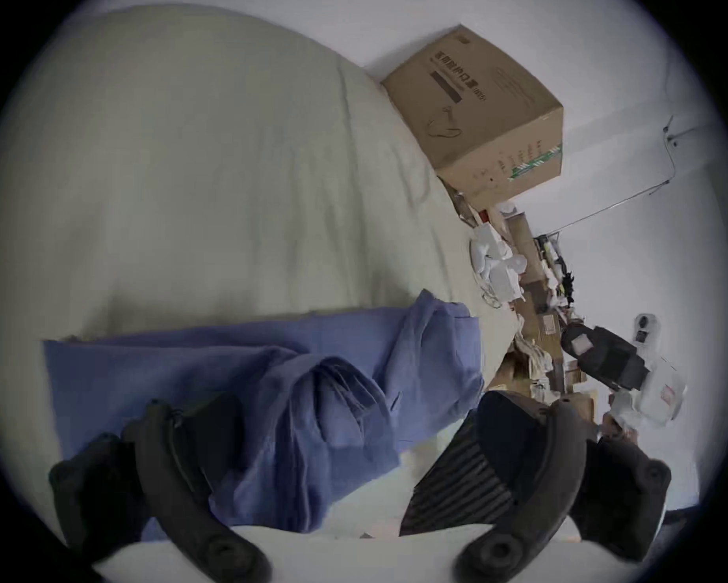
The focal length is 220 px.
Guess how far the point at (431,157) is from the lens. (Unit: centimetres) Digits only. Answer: 62.8
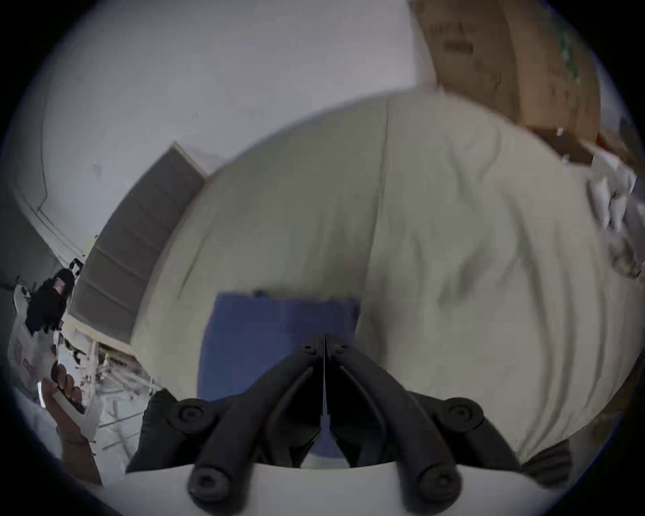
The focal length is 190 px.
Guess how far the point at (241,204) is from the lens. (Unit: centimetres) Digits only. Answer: 47.2
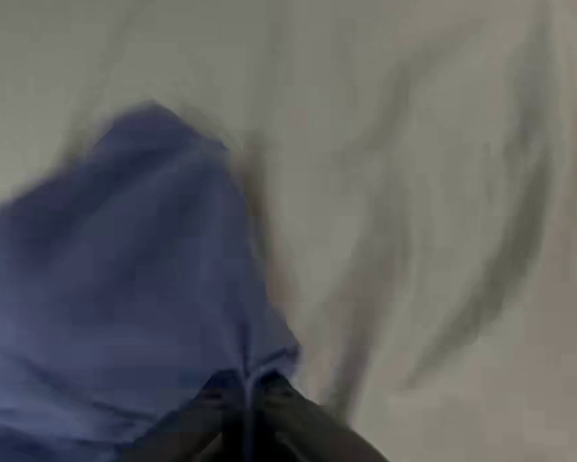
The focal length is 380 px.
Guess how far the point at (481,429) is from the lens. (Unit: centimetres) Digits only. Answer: 13.1
